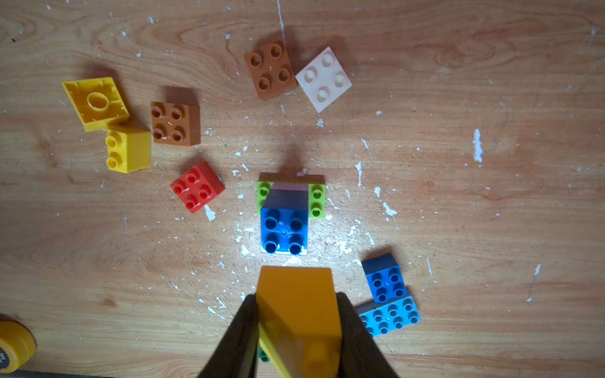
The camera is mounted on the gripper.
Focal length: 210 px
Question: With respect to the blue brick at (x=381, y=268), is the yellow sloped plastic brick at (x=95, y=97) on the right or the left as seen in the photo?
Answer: left

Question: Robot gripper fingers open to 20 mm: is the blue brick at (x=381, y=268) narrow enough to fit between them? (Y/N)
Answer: N

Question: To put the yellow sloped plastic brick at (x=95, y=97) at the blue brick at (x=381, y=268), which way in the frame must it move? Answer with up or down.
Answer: down

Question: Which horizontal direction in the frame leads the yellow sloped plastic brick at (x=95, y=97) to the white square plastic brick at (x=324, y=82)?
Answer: right

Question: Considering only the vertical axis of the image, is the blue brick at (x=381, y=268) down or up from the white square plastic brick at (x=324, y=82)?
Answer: down

